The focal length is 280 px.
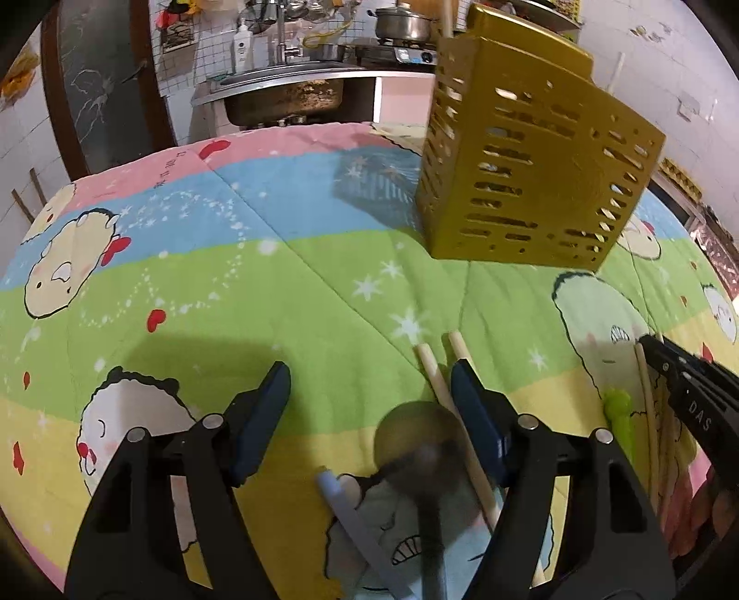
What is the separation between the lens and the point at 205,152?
251mm

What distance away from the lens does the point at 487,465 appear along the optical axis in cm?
6.6

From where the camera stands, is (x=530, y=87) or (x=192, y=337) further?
(x=192, y=337)

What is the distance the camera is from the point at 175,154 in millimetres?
258

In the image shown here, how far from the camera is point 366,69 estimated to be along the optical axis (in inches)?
30.14

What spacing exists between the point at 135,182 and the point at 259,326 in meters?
0.273

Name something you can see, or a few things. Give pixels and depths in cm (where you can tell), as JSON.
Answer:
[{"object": "worktop", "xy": [277, 285], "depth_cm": 14.8}, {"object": "green-handled utensil", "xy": [616, 409]}, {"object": "dark spoon", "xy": [418, 449], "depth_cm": 10.2}, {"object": "gold utensil holder", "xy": [531, 175], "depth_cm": 12.5}]

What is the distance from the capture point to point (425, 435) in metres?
0.106

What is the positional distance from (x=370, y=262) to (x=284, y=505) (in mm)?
131

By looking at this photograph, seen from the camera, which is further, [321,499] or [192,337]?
[192,337]

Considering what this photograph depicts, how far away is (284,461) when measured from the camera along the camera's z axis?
96 mm

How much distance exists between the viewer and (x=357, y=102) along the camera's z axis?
2.974 ft

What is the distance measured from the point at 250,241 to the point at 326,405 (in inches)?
4.42

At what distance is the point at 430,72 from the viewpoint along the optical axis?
840mm

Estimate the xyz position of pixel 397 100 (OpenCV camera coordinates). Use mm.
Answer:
(107, -732, 900)

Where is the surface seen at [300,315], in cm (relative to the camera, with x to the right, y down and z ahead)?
(-3.4, 1.1, 13.8)

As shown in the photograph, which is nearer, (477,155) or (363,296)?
(477,155)

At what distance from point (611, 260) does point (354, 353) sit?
0.237 m
